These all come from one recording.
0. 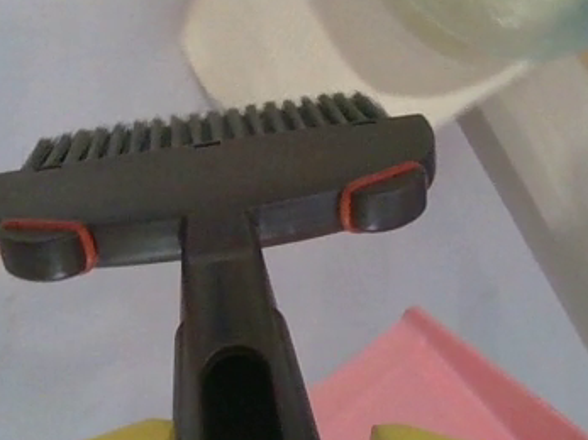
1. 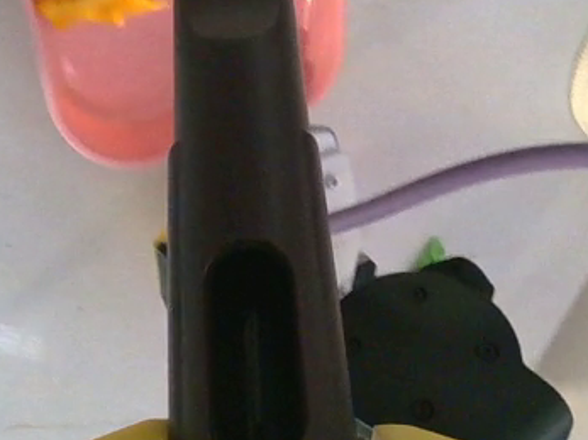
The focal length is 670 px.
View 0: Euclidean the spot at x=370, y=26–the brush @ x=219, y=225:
26 cm
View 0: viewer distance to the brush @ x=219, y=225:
16 cm
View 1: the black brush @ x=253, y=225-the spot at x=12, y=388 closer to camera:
the black brush @ x=253, y=225
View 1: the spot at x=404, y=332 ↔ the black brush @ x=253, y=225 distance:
12 cm
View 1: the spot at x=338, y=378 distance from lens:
9 cm
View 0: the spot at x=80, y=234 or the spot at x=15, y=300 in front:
the spot at x=80, y=234
